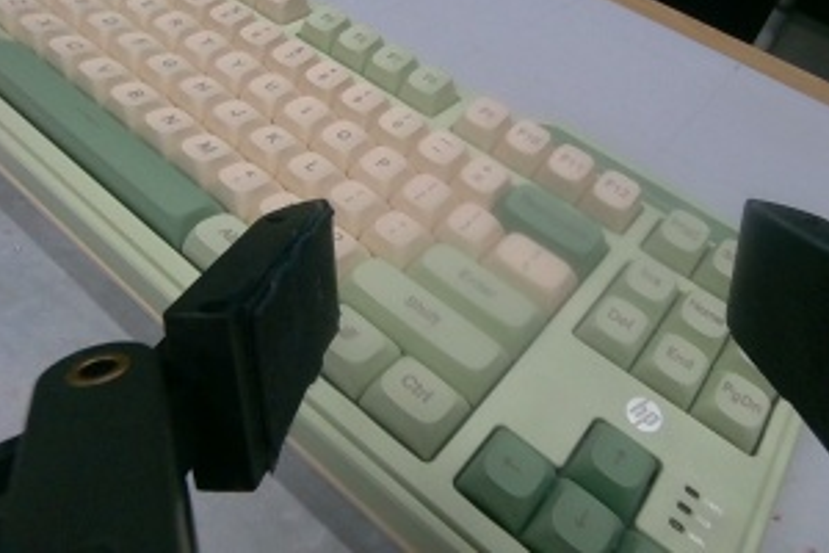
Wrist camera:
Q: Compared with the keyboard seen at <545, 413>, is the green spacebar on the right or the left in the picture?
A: Left
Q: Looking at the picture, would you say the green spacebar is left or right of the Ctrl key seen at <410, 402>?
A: Left
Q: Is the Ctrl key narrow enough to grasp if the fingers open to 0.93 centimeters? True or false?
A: False
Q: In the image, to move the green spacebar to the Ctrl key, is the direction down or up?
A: Down
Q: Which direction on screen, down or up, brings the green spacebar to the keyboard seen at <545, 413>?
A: Down
